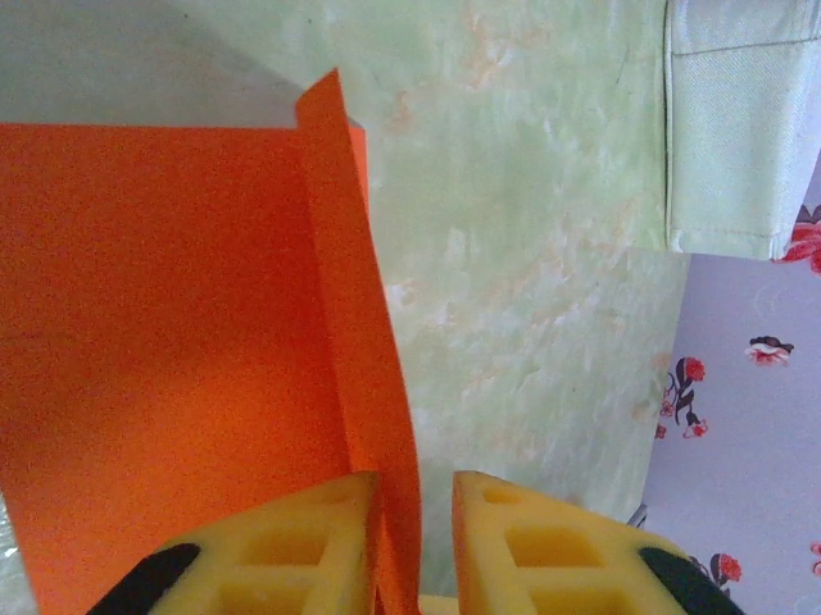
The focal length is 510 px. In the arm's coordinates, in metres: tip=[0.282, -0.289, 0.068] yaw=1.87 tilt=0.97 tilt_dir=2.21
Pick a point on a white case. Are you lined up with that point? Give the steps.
White case: pixel (738, 128)
Where the gripper would land if lowered straight down: (258, 400)
Offset right in the image ≈ 0.387 m
Offset up in the image ≈ 0.094 m
Image right, in the arm's axes = (cos(yaw), sin(yaw)) = (cos(1.87), sin(1.87)) = (-0.295, 0.956)
Image up, in the arm's axes = (-sin(yaw), cos(yaw)) = (-0.956, -0.295)
Move = offset right × image right + offset up × image up = 0.387 × (-0.295, 0.956) + 0.094 × (-0.956, -0.295) = (-0.204, 0.342) m
New position = tip + move = (0.282, -0.289) + (-0.204, 0.342) = (0.078, 0.053) m
Length of the move = √((-0.204)² + 0.342²) = 0.398 m
Lined up (within 0.02 m)? 0.398 ≥ 0.02, so no
